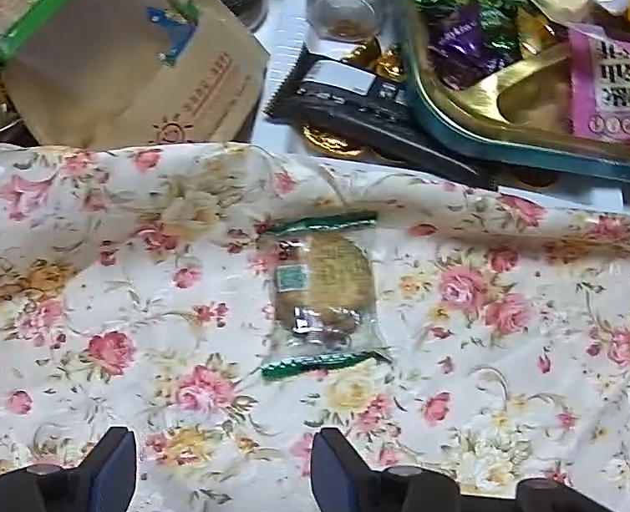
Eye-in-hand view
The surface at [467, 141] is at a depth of 330 mm.
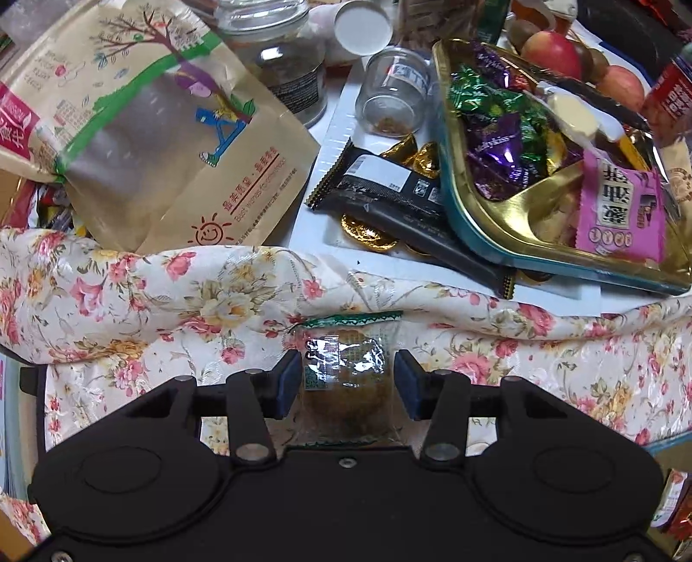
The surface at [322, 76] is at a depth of 225 mm.
